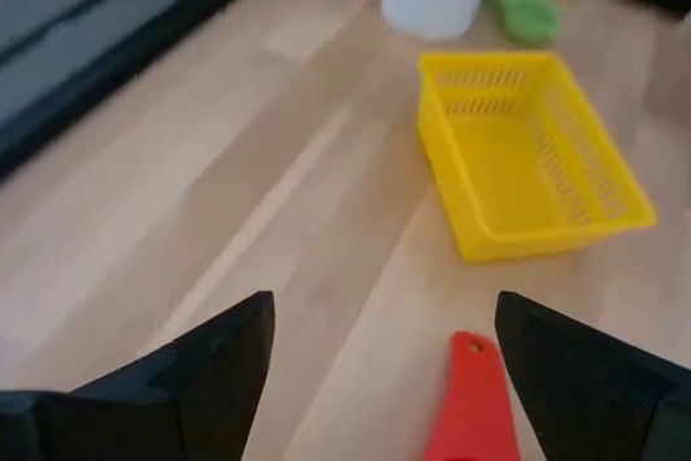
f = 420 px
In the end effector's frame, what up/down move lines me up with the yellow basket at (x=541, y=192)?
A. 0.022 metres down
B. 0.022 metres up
A.
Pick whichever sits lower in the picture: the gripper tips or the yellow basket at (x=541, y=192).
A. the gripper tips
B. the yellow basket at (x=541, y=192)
A.
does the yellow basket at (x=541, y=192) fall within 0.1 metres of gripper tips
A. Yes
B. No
B.
